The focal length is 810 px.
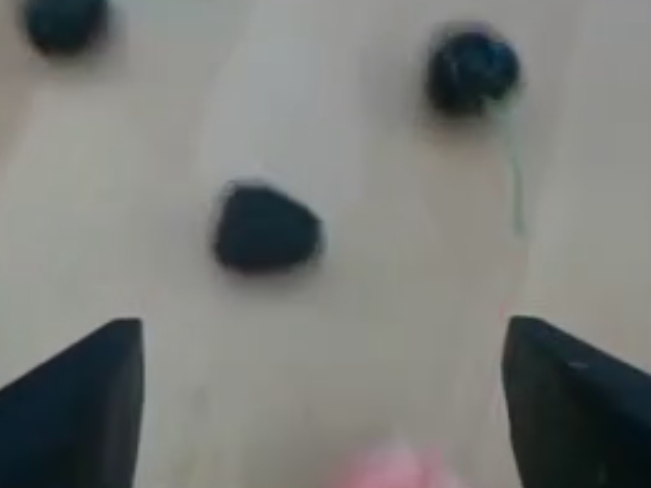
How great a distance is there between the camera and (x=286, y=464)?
0.641ft

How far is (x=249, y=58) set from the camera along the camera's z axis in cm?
23.0

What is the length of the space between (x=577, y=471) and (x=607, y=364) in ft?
0.04

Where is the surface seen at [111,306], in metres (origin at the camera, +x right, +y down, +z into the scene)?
(-0.055, 0.016, 0.204)

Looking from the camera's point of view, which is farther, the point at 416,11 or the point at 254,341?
the point at 416,11

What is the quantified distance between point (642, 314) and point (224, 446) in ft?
0.36

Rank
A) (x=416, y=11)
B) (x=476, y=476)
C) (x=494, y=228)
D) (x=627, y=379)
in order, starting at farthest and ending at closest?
(x=416, y=11), (x=494, y=228), (x=476, y=476), (x=627, y=379)

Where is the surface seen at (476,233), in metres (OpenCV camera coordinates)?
(0.039, -0.003, 0.217)

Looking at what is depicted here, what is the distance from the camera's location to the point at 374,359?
0.20 m

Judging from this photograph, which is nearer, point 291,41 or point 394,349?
point 394,349

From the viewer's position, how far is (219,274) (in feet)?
0.69

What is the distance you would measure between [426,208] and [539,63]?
0.186 feet

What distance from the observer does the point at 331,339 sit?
206 mm

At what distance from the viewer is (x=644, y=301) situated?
215mm

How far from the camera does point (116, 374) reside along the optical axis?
8.8 centimetres

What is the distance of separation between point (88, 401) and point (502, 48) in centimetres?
16.7

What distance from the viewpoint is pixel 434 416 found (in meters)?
0.20

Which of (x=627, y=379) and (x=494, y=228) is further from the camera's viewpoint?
(x=494, y=228)

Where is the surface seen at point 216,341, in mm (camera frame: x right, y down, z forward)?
(-28, 24, 203)

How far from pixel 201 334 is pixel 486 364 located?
0.235ft

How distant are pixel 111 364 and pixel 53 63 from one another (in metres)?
0.16

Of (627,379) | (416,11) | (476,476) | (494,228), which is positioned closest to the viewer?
(627,379)

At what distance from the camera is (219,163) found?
0.22 m
